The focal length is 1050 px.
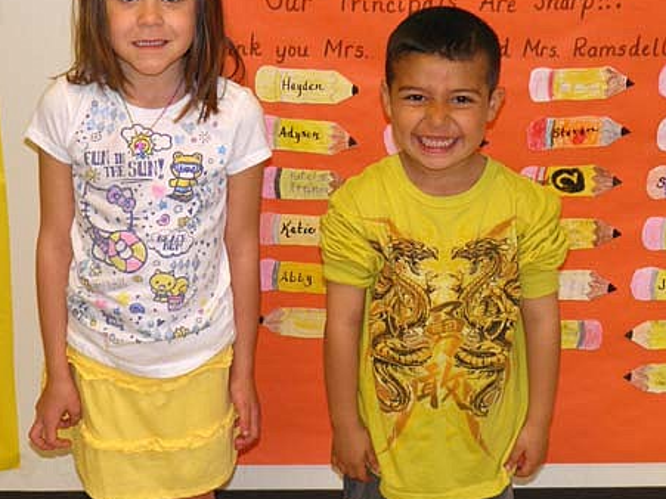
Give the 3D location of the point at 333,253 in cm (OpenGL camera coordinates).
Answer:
(0, -1, -161)

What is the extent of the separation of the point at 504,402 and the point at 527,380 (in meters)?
0.06

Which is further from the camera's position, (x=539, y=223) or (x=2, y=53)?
(x=2, y=53)

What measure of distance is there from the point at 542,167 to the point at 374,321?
1.68 feet

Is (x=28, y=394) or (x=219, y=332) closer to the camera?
(x=219, y=332)

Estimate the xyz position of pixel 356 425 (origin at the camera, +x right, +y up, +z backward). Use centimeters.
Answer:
(4, -28, -168)

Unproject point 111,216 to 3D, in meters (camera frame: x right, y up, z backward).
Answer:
(-0.33, 0.05, -1.58)

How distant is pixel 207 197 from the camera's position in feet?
5.25

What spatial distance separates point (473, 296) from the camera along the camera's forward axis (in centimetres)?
160

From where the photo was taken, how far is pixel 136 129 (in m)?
1.56

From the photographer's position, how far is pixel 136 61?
152cm

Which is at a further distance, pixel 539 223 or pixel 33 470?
pixel 33 470

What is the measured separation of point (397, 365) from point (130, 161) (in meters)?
0.51

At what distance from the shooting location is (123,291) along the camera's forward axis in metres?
1.60

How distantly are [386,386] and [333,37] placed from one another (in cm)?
63

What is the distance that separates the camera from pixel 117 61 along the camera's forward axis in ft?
5.11

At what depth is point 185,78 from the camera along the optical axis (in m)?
1.59

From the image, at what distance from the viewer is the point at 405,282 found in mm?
1593

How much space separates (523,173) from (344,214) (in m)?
0.50

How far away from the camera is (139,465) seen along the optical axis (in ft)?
5.49

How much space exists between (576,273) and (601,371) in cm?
22
